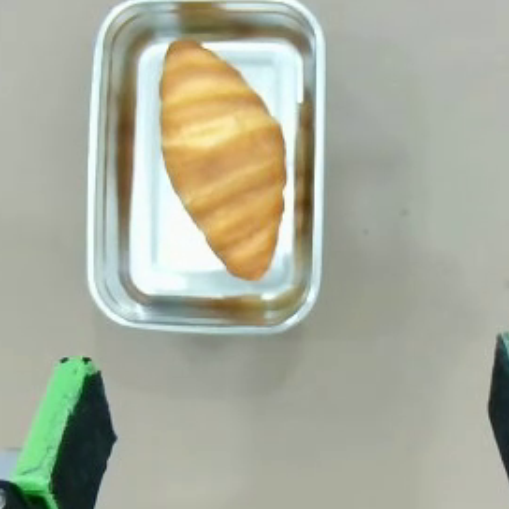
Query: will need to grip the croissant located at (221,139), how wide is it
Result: 67 mm.
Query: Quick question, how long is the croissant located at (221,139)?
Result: 122 mm.
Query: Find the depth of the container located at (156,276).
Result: 416 mm.
